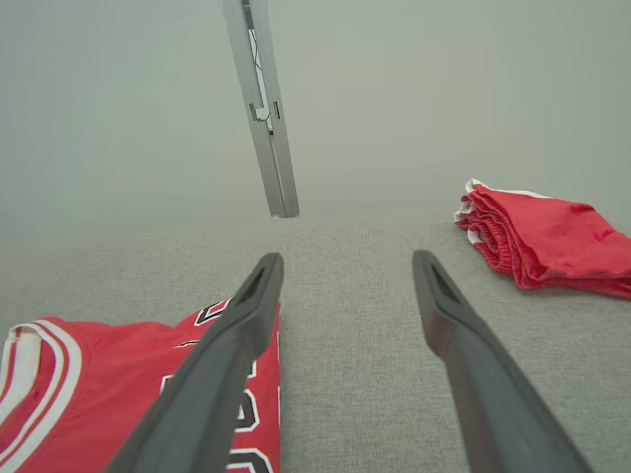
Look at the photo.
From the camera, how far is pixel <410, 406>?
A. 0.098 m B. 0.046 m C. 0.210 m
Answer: C
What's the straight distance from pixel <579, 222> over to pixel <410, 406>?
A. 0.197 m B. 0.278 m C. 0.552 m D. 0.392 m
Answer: B
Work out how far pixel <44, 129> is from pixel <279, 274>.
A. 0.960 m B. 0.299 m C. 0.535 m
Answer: A
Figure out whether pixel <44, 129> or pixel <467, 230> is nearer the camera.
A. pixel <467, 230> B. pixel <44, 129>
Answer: A
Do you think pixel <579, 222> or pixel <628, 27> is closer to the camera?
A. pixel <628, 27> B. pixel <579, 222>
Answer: B
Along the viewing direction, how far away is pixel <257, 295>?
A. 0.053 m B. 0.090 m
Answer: B
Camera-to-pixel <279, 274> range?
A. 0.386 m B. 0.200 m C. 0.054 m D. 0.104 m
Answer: D
